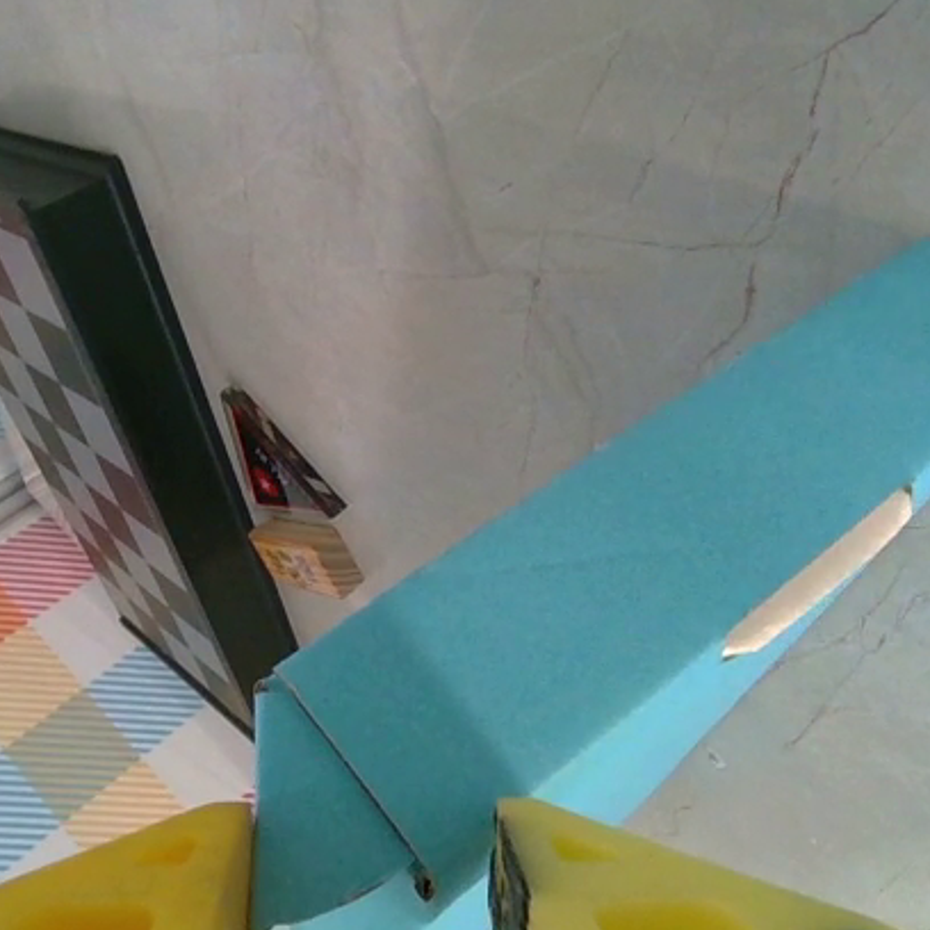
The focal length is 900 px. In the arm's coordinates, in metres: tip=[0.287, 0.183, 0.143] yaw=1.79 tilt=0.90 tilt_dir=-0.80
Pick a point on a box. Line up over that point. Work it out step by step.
Box: pixel (666, 552)
Where the gripper would land: (441, 782)
Error right in the picture ≈ -0.001 m
Error up in the picture ≈ 0.002 m
Picture right, in the arm's axes = (cos(yaw), sin(yaw)) = (cos(1.79), sin(1.79)) = (-0.217, 0.976)
Picture up, in the arm's axes = (-sin(yaw), cos(yaw)) = (-0.976, -0.217)
Move = error right · picture right + error up · picture up = -0.001 · (-0.217, 0.976) + 0.002 · (-0.976, -0.217) = (-0.002, -0.001) m
Target = tip + move = (0.287, 0.183) + (-0.002, -0.001) = (0.285, 0.182) m
Distance to move = √((-0.002)² + (-0.001)²) = 0.002 m
Lined up to begin with (within 0.02 m)? 0.002 < 0.02, so yes
